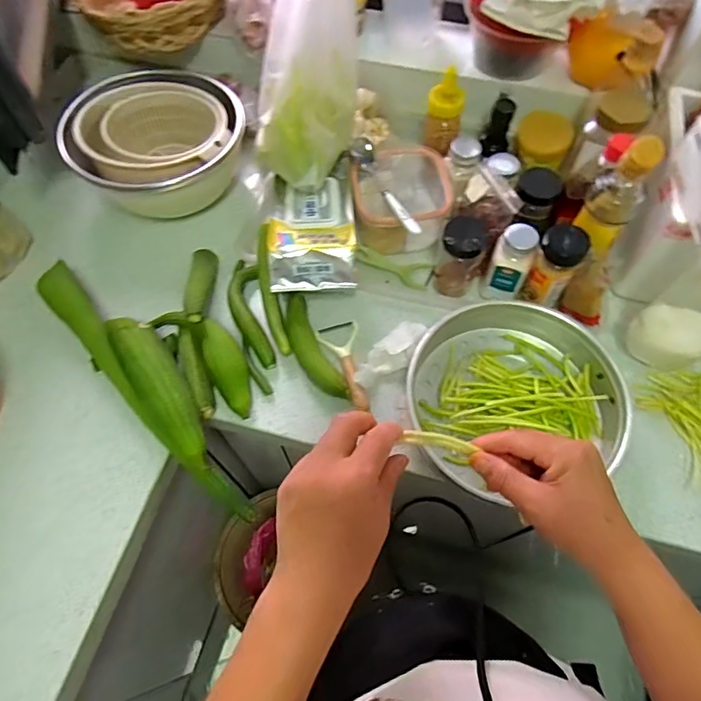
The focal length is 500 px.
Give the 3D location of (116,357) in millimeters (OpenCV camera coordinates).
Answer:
(-294, 9, 628)

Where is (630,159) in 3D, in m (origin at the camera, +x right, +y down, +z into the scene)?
(0.294, -0.201, 0.523)

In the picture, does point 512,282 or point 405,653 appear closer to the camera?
point 405,653

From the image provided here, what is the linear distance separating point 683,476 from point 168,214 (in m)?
0.761

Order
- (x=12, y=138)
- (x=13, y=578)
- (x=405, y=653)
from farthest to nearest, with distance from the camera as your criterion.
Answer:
(x=12, y=138), (x=13, y=578), (x=405, y=653)

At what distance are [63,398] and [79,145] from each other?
1.141 ft

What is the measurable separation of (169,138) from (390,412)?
544mm

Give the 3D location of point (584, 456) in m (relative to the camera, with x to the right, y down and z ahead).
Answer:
(0.160, 0.073, 0.341)

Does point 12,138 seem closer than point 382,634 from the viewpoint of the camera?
No

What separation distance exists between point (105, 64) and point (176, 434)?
78.4cm

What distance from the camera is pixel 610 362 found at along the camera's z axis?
0.608m

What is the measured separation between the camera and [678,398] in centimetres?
62.9

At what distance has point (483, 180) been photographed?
0.675m

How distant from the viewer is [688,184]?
57.6 centimetres

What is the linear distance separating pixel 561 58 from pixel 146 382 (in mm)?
794

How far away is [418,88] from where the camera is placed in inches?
31.14

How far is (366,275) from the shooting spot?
73.7 centimetres

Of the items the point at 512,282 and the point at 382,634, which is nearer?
the point at 382,634

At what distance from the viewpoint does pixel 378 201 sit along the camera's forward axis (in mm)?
732

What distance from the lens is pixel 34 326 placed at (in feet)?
2.250

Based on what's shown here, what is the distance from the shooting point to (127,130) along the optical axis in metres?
0.731

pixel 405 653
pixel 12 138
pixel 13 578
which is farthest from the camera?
pixel 12 138

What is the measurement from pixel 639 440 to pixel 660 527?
100 mm
